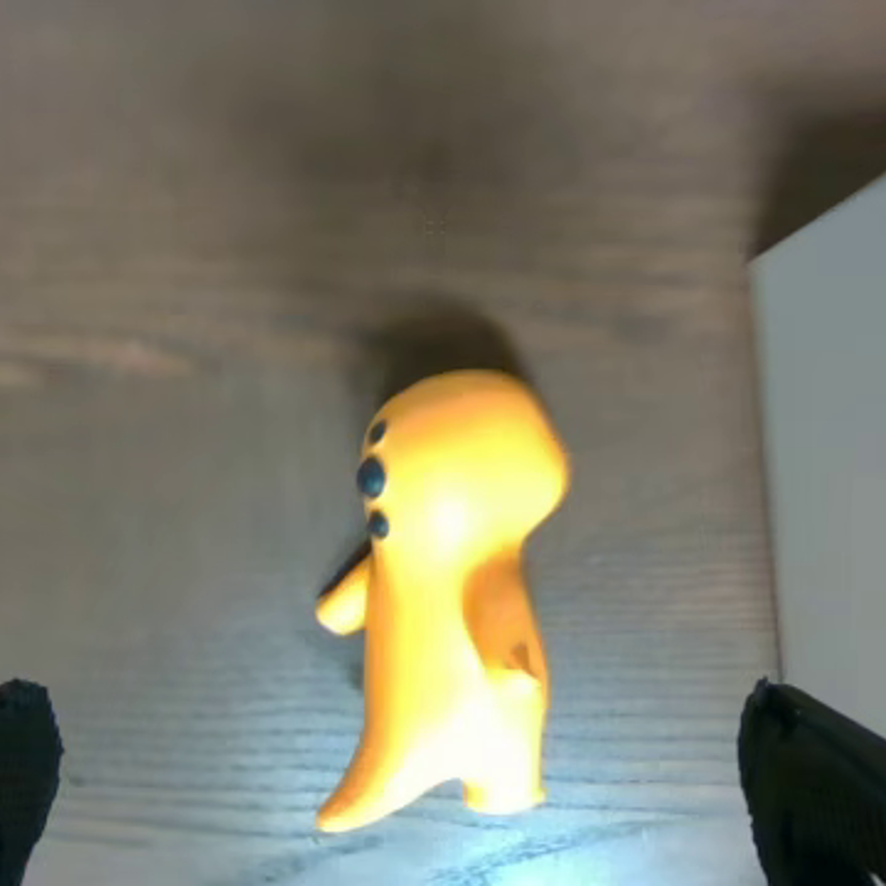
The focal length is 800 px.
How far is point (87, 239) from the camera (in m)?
0.310
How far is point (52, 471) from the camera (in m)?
0.307
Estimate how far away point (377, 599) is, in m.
0.259
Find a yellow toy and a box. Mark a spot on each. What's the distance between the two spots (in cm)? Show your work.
Yellow toy: at (463, 476), depth: about 24.2 cm
Box: at (884, 655), depth: about 22.6 cm
Offset across the image: about 12.9 cm
Depth offset = 24.2 - 22.6 = 1.6 cm
Total distance = sqrt(offset across the image^2 + depth offset^2) = sqrt(12.9^2 + 1.6^2) = 13.0 cm
